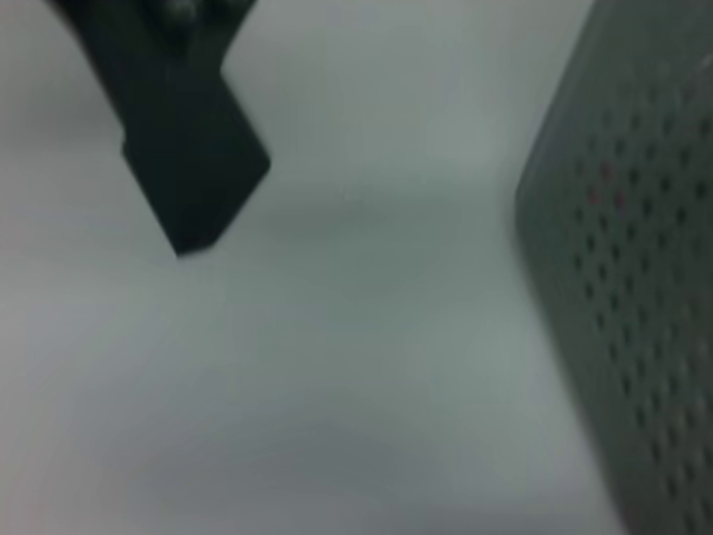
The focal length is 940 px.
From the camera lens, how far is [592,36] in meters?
0.254

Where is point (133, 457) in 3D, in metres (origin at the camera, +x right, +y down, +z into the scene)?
(-0.065, 0.055, 0.273)

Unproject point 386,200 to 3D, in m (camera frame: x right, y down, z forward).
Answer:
(0.011, -0.024, 0.337)

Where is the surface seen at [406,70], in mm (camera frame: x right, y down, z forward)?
(20, -77, 373)

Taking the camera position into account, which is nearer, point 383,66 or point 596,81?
point 596,81

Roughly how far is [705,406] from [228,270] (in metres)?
0.154

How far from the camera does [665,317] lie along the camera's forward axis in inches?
9.30

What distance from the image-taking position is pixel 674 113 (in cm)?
21.7

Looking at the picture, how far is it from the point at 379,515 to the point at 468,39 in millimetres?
204

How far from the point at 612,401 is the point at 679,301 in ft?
0.189

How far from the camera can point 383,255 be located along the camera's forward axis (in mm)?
324

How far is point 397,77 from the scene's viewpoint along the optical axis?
0.370m

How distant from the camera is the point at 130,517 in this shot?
263 millimetres

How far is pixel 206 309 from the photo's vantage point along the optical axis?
0.302 meters

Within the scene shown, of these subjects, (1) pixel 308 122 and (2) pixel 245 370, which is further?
(1) pixel 308 122

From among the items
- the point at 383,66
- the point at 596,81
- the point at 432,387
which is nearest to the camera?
the point at 596,81

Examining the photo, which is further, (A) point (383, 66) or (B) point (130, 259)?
(A) point (383, 66)

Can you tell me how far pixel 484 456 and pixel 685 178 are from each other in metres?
0.113

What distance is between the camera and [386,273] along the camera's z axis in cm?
32.0

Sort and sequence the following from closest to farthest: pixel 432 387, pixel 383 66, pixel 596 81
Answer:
pixel 596 81
pixel 432 387
pixel 383 66

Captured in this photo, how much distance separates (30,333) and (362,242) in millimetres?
112

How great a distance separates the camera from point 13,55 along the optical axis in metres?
0.347
